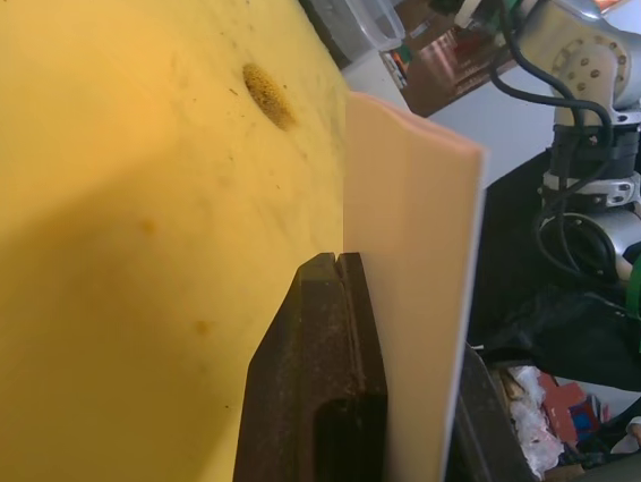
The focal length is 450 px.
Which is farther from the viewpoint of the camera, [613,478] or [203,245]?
[613,478]

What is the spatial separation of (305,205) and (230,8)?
125mm

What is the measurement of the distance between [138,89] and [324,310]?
5.33 inches

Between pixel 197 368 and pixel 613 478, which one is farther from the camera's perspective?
pixel 613 478

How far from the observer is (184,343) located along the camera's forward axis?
5.44 inches

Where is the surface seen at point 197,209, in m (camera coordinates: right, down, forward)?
(-0.046, -0.012, 0.165)

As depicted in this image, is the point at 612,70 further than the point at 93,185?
Yes

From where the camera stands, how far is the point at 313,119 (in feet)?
0.942

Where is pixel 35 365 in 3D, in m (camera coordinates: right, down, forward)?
(-0.065, 0.029, 0.100)

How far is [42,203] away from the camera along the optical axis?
116 mm

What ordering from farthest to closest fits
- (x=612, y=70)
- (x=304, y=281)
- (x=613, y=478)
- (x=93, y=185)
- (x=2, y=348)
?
(x=612, y=70), (x=613, y=478), (x=93, y=185), (x=2, y=348), (x=304, y=281)

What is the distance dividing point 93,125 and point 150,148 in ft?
0.070

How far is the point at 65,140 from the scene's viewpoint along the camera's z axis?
129 mm

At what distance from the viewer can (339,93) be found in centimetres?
35.6

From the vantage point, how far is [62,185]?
12.2cm

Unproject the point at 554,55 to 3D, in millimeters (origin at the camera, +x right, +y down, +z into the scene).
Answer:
(181, -144, 345)

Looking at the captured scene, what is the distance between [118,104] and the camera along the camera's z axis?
5.98 inches

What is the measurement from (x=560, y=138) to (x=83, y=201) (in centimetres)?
35.6

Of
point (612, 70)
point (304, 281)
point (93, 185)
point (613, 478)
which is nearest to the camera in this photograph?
point (304, 281)

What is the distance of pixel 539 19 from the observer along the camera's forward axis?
34.7cm

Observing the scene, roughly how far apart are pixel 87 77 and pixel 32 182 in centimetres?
4.9

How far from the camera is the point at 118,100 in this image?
0.153 m

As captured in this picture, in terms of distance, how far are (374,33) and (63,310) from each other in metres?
0.336
